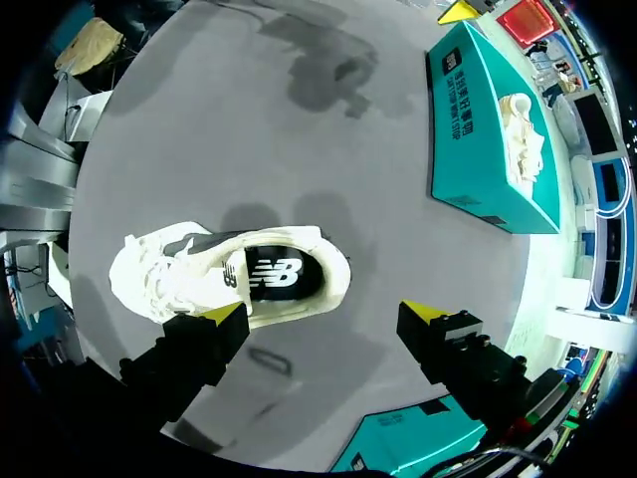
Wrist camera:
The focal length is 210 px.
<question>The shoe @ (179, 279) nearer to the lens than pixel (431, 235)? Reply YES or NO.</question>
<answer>YES.</answer>
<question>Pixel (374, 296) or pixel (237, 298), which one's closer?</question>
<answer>Pixel (237, 298).</answer>
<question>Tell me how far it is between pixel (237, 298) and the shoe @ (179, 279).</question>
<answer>5.9 centimetres.</answer>
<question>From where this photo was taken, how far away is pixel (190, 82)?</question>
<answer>22.1 centimetres.</answer>
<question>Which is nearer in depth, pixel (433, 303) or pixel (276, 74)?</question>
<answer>Pixel (276, 74).</answer>
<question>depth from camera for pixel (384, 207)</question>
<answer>27.6 centimetres.</answer>
